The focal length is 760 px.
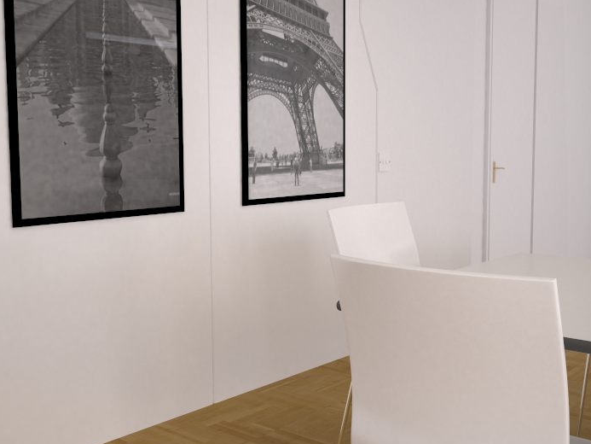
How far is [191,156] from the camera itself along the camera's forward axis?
126 inches

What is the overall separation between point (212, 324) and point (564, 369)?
86.4 inches

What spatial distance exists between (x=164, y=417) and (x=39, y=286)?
85 centimetres

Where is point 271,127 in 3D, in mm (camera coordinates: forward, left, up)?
(3547, 113, 443)

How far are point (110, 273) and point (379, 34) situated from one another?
7.06 ft

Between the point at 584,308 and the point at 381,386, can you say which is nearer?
the point at 381,386

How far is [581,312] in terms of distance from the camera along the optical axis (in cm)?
196

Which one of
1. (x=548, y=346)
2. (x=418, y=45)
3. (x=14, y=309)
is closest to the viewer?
(x=548, y=346)

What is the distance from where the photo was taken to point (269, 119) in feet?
11.6

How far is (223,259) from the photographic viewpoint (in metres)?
3.38

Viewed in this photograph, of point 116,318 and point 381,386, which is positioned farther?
point 116,318

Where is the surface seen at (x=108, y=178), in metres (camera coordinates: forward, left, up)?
(2.86, 0.71, 0.16)

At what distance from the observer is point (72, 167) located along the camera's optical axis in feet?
8.95

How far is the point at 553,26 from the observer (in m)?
6.47

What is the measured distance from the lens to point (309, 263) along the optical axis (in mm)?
3857

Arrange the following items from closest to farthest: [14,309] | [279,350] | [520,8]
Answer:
1. [14,309]
2. [279,350]
3. [520,8]

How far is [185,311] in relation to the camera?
3225mm

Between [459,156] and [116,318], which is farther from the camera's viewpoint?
[459,156]

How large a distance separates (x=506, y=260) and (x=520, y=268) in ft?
0.57

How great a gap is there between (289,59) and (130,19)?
95 cm

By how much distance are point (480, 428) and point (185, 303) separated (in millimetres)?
1949

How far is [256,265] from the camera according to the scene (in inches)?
140

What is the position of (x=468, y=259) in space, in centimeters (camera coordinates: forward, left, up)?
(519, -118, -26)
